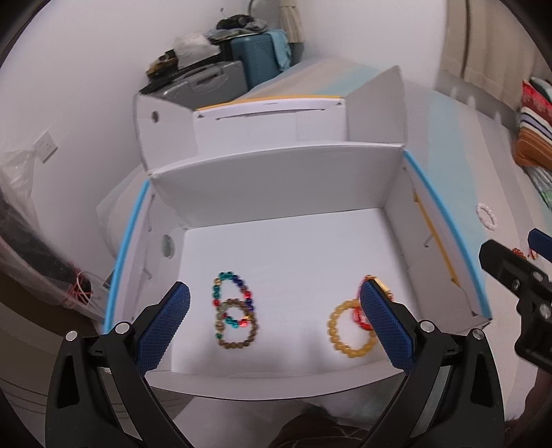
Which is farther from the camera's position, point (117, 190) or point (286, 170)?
point (117, 190)

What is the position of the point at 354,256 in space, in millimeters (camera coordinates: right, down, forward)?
(109, 40, 273)

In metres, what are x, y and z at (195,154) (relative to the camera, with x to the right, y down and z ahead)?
(-0.169, -0.155, 0.412)

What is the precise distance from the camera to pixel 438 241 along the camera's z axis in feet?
0.58

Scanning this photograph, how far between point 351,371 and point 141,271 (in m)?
0.25

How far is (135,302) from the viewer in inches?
6.93

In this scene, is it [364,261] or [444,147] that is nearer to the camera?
[364,261]

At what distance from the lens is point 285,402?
17.3 centimetres

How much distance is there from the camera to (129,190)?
408mm

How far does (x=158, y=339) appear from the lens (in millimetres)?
70

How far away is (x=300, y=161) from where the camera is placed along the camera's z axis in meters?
0.24

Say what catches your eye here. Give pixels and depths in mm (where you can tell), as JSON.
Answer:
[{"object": "multicoloured bead bracelet", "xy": [230, 293]}, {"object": "brown bead bracelet", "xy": [238, 324]}, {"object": "white box", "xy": [283, 179], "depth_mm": 263}]

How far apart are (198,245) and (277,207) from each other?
133mm

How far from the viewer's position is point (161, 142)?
0.27 meters

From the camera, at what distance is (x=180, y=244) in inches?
11.91

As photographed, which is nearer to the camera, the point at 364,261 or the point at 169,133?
the point at 364,261

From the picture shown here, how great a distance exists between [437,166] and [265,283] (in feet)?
1.57

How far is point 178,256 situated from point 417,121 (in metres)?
0.79
